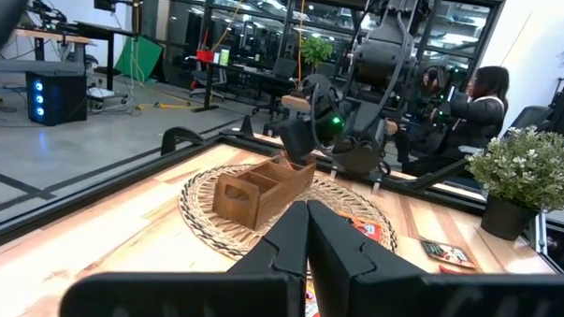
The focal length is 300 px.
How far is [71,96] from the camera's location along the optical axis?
3036 mm

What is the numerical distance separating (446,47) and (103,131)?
13.704 feet

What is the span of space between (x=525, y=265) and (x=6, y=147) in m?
3.161

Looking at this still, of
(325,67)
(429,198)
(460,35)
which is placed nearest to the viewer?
(429,198)

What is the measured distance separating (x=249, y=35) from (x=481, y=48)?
3008 mm

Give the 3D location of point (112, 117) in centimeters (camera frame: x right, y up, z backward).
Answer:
(-202.0, 49.1, -359.2)

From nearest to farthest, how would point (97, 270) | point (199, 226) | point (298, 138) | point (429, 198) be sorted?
point (97, 270)
point (199, 226)
point (298, 138)
point (429, 198)

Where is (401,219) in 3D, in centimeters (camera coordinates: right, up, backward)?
(23.6, -12.0, -59.7)

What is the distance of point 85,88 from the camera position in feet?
10.396

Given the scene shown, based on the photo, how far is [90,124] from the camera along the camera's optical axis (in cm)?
320.2

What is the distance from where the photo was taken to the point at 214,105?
16.767 feet

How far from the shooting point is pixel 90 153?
255.1 cm

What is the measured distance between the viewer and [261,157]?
2.543ft

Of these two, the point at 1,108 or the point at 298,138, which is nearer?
the point at 298,138

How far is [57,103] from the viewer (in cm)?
291.7

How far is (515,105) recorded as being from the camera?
3.516m

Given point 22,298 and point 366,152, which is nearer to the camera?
point 22,298

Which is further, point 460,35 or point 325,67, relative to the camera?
point 460,35

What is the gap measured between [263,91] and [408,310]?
15.198ft

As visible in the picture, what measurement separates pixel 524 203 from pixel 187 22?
4842 millimetres

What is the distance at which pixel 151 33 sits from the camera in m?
4.611

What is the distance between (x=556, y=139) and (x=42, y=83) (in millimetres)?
3558

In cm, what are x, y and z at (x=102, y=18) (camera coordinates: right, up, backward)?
(-220.6, 172.3, -370.0)
